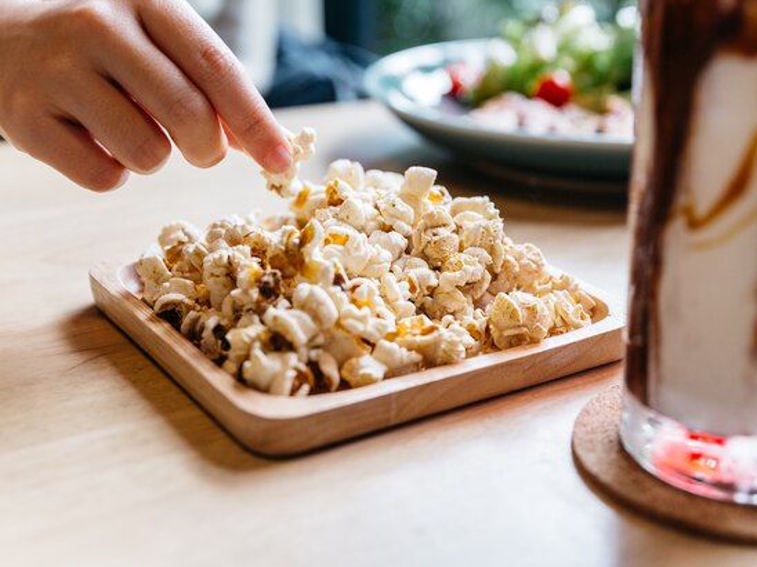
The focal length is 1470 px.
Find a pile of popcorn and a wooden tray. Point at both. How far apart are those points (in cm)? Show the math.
Pile of popcorn: at (355, 283), depth ~ 48.3 cm
Wooden tray: at (347, 404), depth ~ 44.9 cm
Gap across the image ~ 3.7 cm
Depth gap = 48.3 - 44.9 = 3.4 cm
Distance = sqrt(gap across the image**2 + depth gap**2) = sqrt(3.7**2 + 3.4**2) = 5.0 cm
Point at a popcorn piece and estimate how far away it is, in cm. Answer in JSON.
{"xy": [297, 157], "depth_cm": 54.3}
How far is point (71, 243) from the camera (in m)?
0.64
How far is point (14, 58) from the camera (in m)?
0.55
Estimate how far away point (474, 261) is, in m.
0.51
